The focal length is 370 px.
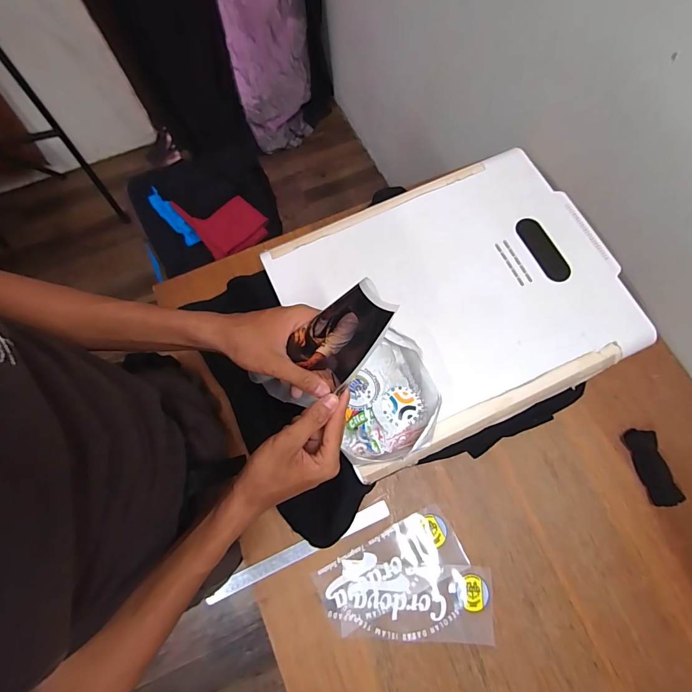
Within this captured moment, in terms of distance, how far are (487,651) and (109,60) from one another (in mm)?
2205

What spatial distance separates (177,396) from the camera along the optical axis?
1.667 feet

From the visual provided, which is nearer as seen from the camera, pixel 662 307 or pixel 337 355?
pixel 337 355

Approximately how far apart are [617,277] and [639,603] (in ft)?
1.746

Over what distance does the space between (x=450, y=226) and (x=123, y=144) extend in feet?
6.188

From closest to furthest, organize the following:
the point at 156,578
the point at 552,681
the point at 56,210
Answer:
the point at 156,578 → the point at 552,681 → the point at 56,210

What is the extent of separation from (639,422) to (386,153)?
1779 mm

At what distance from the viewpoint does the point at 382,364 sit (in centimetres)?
54.2

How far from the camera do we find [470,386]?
551 mm

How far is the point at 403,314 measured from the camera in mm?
568

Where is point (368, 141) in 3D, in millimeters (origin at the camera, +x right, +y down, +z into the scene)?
(122, -1099, 2005)

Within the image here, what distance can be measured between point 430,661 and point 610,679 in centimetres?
27.4

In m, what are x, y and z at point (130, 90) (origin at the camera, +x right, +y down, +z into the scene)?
(-0.940, -1.117, 1.626)

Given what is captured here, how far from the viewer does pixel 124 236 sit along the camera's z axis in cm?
174.3

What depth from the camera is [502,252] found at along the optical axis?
2.013 ft

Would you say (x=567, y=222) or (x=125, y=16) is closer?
(x=567, y=222)

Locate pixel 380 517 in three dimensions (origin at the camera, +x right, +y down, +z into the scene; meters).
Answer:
(0.060, 0.299, 0.651)

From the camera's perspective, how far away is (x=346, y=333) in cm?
33.6

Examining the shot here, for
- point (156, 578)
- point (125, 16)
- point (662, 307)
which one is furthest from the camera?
point (125, 16)

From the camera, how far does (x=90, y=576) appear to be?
26.7 centimetres

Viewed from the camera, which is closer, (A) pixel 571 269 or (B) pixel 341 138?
(A) pixel 571 269

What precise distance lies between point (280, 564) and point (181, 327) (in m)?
0.476

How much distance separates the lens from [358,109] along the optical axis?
6.380ft
